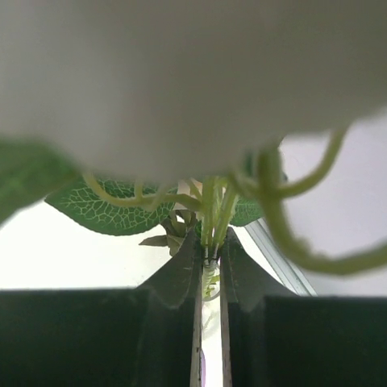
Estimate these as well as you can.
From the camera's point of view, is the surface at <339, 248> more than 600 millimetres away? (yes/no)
no
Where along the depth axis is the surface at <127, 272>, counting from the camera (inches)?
I'd say 18.8 inches.
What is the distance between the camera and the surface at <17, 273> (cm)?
The surface at <17, 273> sits about 48.1 centimetres away.
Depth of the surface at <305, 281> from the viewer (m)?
About 0.484 metres.
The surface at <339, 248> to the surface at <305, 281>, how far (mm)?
Looks like 104 millimetres.
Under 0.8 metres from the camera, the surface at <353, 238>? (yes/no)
yes
